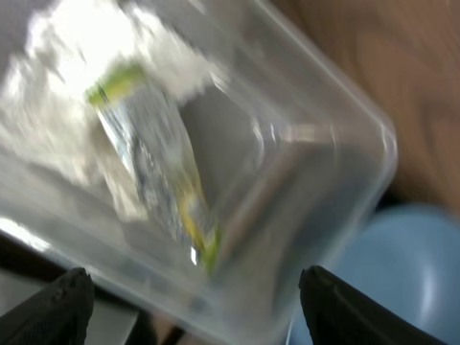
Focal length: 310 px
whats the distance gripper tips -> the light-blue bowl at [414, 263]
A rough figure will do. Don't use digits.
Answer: twenty-nine centimetres
